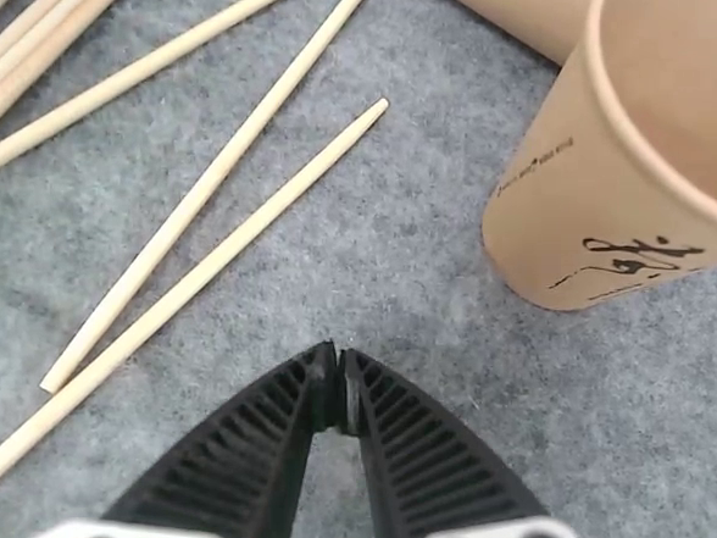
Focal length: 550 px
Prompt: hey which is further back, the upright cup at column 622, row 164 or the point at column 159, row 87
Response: the point at column 159, row 87

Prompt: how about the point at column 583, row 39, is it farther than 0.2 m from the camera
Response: no

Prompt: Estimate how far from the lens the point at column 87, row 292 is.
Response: 0.156 m

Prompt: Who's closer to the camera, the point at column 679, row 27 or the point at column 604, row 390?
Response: the point at column 679, row 27

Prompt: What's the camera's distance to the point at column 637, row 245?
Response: 0.120 m

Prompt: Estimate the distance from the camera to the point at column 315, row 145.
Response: 0.183 m

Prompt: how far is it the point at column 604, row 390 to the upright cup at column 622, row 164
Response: 0.094 m

